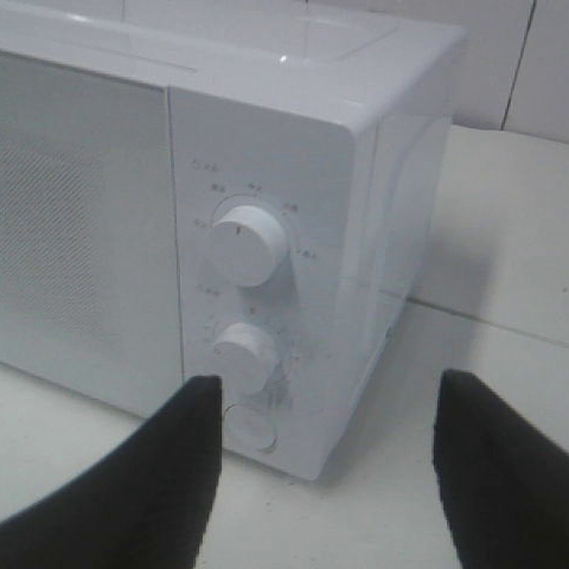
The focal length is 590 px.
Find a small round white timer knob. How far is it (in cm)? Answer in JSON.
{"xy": [248, 237], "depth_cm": 27.5}
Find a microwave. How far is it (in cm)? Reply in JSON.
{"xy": [192, 183], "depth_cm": 29.2}
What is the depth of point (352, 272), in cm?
30.7
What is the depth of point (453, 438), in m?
0.11
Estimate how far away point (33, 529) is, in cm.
6.7
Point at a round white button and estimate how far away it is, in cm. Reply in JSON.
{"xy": [245, 423], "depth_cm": 36.5}
